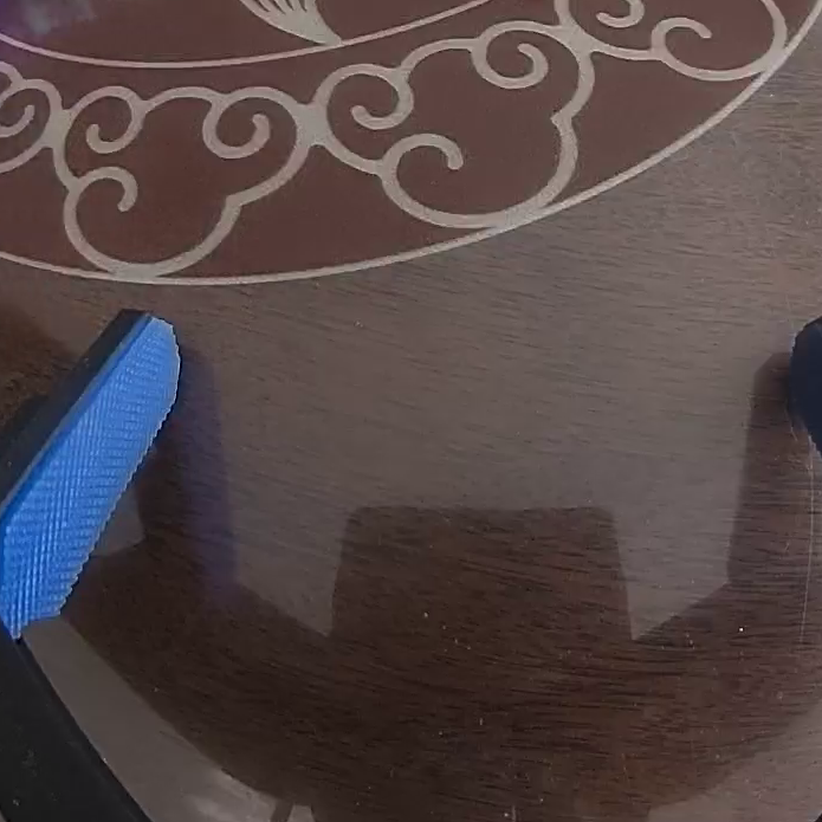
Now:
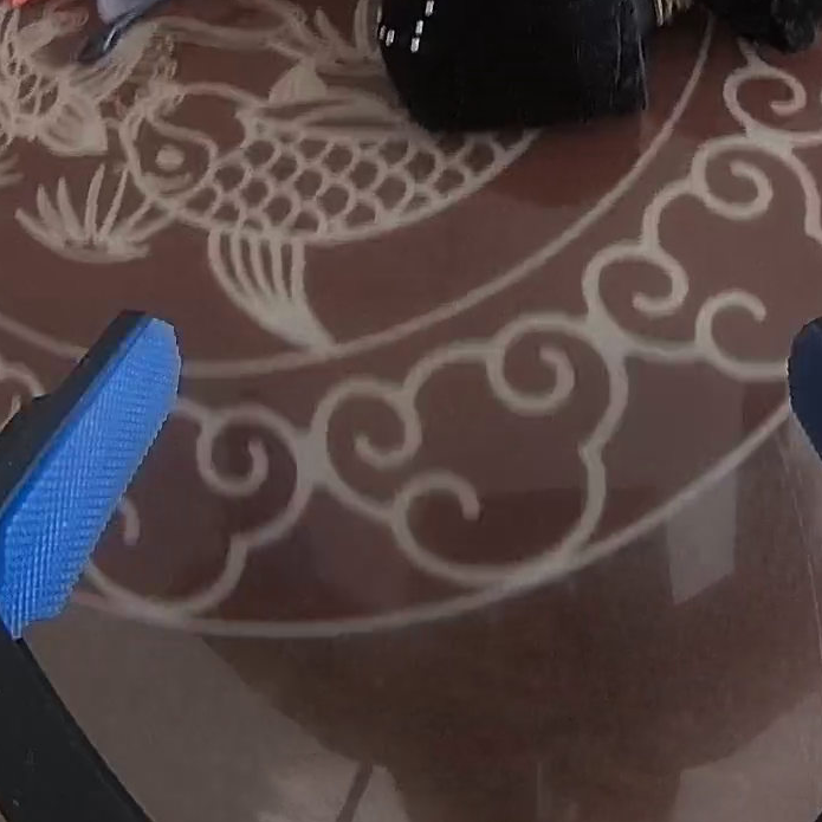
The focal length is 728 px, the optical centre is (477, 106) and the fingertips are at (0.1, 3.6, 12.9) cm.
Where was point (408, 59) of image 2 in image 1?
out of view
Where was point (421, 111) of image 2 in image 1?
out of view
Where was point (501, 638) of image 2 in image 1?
[479, 279]
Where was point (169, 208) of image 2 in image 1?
out of view
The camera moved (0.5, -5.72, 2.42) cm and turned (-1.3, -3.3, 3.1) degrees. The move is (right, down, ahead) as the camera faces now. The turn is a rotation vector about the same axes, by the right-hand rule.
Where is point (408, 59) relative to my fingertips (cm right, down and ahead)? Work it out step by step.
Match in image 1: out of view, so can't triangulate
Depth by eye ~ 13.4 cm
Right of the camera = (x - centre x) * depth / focal length = (408 - 477) * 13.4 / 728 = -1.3 cm
Down from the camera = (y - centre y) * depth / focal length = (59 - 106) * 13.4 / 728 = -0.9 cm
From the fingertips = (right, down, depth) - fingertips = (-1.3, -0.9, 13.4) - (0.1, 3.6, 12.9) = (-1.4, -4.5, 0.5) cm
Would the fingertips close on that exact spot? no
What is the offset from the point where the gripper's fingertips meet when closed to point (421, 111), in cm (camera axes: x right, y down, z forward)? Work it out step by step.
Match in image 1: out of view, so can't triangulate
Depth by eye ~ 14.0 cm
Right of the camera = (x - centre x) * depth / focal length = (421 - 477) * 14.0 / 728 = -1.1 cm
Down from the camera = (y - centre y) * depth / focal length = (111 - 106) * 14.0 / 728 = 0.1 cm
From the fingertips = (right, down, depth) - fingertips = (-1.1, 0.1, 14.0) - (0.1, 3.6, 12.9) = (-1.2, -3.5, 1.1) cm
Would the fingertips close on that exact spot? no
